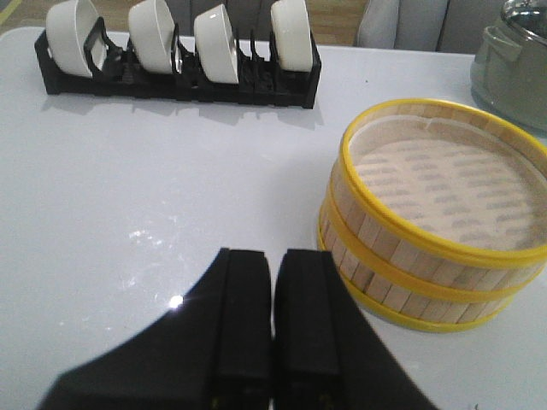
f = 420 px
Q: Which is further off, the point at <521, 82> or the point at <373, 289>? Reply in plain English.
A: Between the point at <521, 82> and the point at <373, 289>, the more distant from the lens is the point at <521, 82>.
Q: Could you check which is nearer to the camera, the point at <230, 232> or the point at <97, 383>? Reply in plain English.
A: Comparing the point at <230, 232> with the point at <97, 383>, the nearer to the camera is the point at <97, 383>.
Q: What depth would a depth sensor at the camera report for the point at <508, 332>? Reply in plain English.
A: In camera coordinates, the point at <508, 332> has a depth of 41.9cm.
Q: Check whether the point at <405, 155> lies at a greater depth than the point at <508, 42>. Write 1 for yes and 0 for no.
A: 0
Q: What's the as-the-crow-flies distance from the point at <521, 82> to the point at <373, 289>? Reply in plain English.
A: The segment joining the point at <521, 82> and the point at <373, 289> has a length of 46.7cm.
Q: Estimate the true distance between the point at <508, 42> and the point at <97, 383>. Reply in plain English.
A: In the real scene, the point at <508, 42> and the point at <97, 383> are separated by 74.9cm, point to point.
